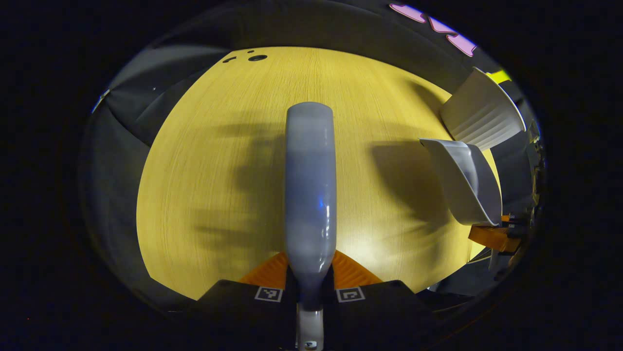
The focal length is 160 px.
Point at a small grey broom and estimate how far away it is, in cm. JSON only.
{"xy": [310, 185], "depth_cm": 10.7}
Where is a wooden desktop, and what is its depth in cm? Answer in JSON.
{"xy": [214, 161], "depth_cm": 16.4}
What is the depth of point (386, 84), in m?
0.241
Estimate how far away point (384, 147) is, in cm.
19.2
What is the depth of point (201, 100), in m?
0.192
